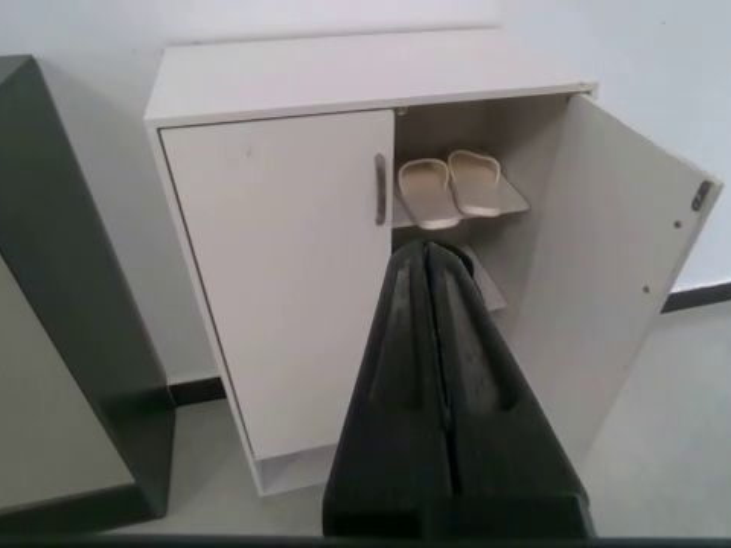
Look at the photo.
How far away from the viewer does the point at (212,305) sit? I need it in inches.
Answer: Somewhere near 24.8 in.
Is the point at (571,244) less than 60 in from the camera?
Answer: yep
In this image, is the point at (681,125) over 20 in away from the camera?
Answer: yep
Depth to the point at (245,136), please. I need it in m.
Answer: Close to 0.519 m.
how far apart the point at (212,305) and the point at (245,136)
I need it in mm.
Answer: Straight line: 223 mm.
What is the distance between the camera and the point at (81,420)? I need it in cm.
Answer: Maybe 71.6 cm.
